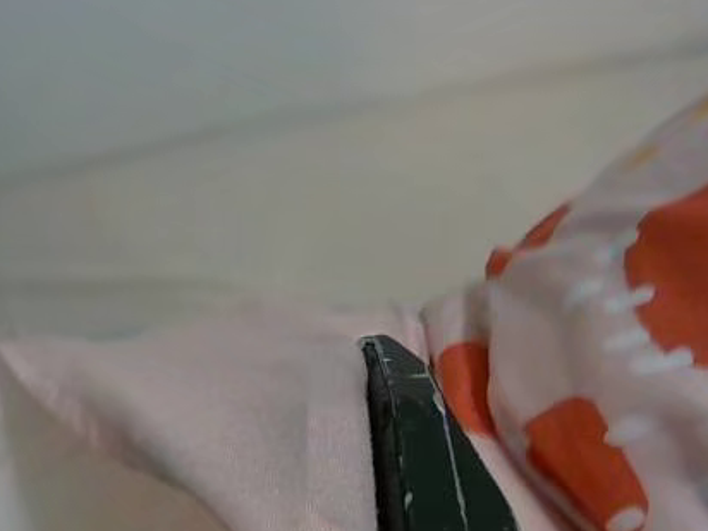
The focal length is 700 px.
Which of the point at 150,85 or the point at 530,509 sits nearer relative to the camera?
the point at 530,509

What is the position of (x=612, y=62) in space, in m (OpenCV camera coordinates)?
(0.335, -0.263, 0.941)

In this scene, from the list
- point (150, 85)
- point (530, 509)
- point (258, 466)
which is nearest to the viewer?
point (258, 466)

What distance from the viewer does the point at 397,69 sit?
34.52 inches

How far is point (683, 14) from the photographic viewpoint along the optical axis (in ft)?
3.056

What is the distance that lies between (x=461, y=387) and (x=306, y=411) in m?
0.176

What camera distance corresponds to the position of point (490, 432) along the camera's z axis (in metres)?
0.237

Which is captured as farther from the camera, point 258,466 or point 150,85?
point 150,85

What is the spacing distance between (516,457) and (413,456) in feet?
0.541

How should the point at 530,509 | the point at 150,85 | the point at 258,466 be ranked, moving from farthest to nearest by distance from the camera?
1. the point at 150,85
2. the point at 530,509
3. the point at 258,466

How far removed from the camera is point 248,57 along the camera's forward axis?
82.5 centimetres

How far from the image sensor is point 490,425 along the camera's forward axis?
0.785 feet

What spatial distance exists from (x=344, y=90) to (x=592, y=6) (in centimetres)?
32.1

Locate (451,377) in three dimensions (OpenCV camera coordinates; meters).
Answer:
(0.035, 0.041, 0.258)

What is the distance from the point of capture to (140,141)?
2.786 feet

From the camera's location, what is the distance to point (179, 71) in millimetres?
815

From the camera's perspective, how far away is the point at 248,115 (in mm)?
864

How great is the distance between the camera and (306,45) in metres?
0.833

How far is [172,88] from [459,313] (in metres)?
0.642

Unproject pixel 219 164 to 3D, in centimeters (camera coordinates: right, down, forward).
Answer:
(-15.9, -11.9, 82.2)

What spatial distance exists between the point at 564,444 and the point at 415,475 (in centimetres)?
15.5

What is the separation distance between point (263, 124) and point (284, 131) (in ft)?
0.095
